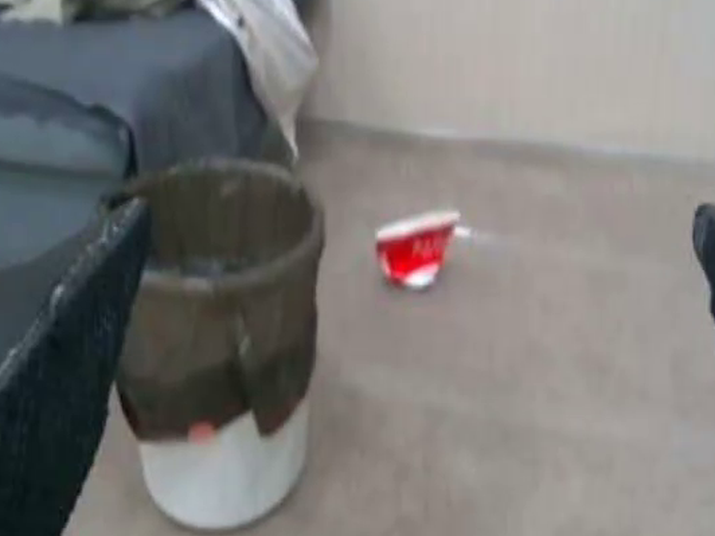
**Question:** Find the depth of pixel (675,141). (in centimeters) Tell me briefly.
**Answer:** The camera is separated from pixel (675,141) by 156.6 centimeters.

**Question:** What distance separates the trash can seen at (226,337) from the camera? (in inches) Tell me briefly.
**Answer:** Along the camera's viewing axis, the trash can seen at (226,337) is 24.8 inches out.

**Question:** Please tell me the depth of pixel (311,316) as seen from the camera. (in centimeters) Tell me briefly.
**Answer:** Pixel (311,316) is at a depth of 70.2 centimeters.

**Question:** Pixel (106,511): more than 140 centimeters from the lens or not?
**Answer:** No

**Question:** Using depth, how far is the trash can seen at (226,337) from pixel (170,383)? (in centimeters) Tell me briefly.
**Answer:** The straight-line distance between the trash can seen at (226,337) and pixel (170,383) is 6.8 centimeters.

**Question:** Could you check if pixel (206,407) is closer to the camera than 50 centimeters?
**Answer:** No

